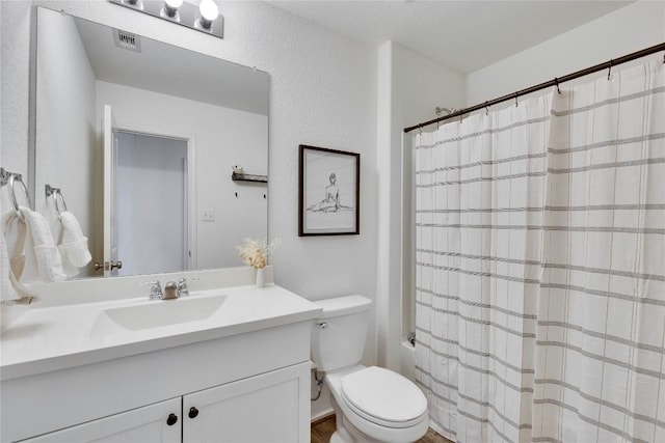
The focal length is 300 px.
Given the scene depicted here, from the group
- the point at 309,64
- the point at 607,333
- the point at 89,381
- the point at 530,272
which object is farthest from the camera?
the point at 309,64

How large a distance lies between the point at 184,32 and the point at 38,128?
29.9 inches

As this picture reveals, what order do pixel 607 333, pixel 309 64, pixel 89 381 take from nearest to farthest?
pixel 89 381 < pixel 607 333 < pixel 309 64

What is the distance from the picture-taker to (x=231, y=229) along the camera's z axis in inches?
62.4

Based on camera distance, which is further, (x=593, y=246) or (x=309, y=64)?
(x=309, y=64)

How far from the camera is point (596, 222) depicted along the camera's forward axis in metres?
1.18

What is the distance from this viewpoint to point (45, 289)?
1.19 m

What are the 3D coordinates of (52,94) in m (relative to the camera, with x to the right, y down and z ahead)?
(-1.11, -0.50, 1.19)

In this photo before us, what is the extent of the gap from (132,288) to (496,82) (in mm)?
2689

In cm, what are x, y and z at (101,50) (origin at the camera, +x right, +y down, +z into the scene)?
(-100, -74, 130)

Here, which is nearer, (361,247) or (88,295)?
(88,295)

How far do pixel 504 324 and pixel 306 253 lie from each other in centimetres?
110

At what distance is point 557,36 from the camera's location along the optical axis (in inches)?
76.2

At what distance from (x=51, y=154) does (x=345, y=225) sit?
4.76 ft

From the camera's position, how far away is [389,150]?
201 cm

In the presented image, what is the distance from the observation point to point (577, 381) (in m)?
1.26

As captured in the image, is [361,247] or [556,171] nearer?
[556,171]

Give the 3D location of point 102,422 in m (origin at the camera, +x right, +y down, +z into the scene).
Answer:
(-0.68, 0.60, 0.89)

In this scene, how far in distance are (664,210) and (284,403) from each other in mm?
1545

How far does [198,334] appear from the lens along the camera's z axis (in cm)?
99

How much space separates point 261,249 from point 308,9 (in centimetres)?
139

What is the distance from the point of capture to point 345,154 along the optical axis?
6.36ft

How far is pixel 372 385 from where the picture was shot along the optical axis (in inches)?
59.6
